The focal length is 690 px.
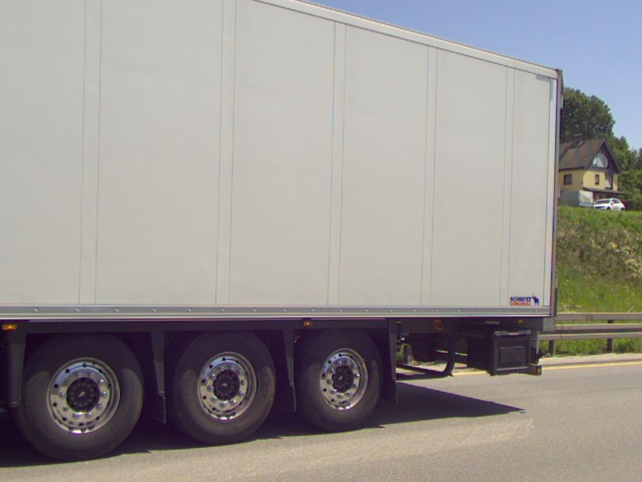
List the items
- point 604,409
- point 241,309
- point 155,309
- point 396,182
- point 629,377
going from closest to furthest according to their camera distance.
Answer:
1. point 155,309
2. point 241,309
3. point 396,182
4. point 604,409
5. point 629,377

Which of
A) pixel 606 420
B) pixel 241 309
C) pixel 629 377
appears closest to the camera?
pixel 241 309

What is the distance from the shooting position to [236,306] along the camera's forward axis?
6107mm

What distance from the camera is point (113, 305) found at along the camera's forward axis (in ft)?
17.9

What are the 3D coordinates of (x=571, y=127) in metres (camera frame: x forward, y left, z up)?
(8.79, -3.07, 1.32)

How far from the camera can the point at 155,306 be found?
5.66 meters

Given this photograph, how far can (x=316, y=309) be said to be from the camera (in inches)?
267

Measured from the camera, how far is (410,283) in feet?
23.9

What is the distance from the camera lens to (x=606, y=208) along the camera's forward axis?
52585 millimetres

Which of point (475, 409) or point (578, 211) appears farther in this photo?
point (578, 211)

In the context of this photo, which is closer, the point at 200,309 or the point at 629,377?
the point at 200,309

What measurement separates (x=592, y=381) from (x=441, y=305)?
4422mm

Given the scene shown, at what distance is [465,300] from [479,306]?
0.25 m

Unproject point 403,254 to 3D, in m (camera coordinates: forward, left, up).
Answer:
(7.22, -0.84, -0.15)

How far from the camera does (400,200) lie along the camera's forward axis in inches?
283

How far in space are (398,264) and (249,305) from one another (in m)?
1.78

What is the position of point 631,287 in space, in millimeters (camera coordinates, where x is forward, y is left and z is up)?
(32801, -14349, -2091)

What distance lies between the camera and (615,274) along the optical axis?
34.7 metres

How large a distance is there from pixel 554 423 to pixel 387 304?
2.19 meters

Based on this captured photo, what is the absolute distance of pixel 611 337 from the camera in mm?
16643

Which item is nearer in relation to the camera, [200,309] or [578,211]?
[200,309]

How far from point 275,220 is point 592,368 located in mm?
8203

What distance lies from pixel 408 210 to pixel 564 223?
2.51 metres
